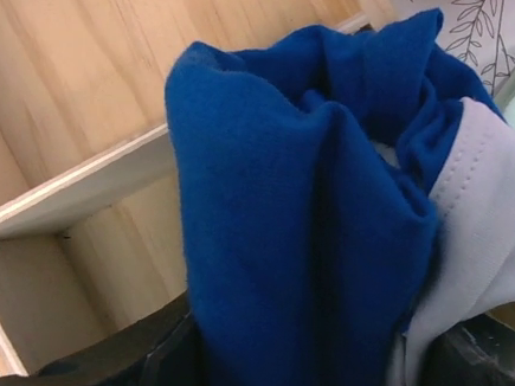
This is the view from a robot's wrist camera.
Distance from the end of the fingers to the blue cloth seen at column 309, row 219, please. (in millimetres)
approximately 64 millimetres
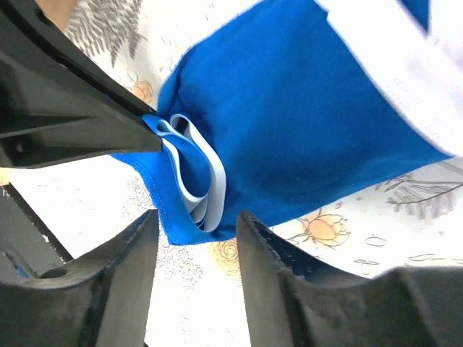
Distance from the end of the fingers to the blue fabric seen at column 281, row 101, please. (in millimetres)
approximately 65 millimetres
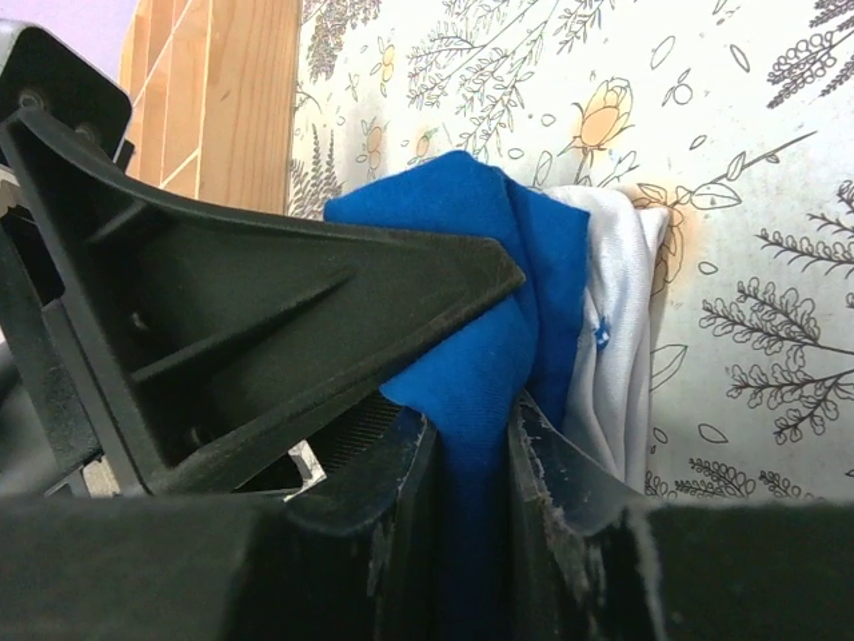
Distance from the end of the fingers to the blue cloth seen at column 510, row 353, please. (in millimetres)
approximately 31 millimetres
